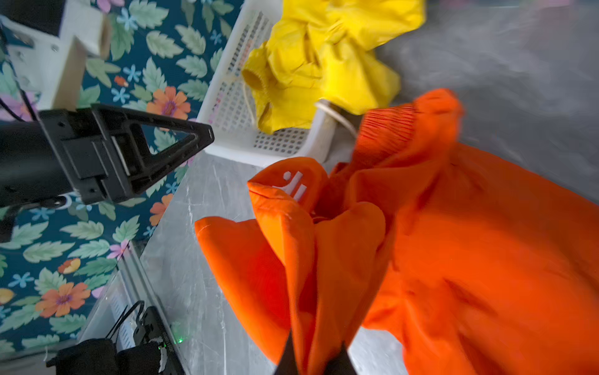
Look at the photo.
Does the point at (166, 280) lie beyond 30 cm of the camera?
Yes.
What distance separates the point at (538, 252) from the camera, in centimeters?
18.2 cm.
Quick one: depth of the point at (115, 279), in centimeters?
55.9 cm.
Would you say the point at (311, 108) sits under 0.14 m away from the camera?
No.
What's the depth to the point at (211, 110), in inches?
15.8 in.
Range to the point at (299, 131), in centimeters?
40.0 cm.
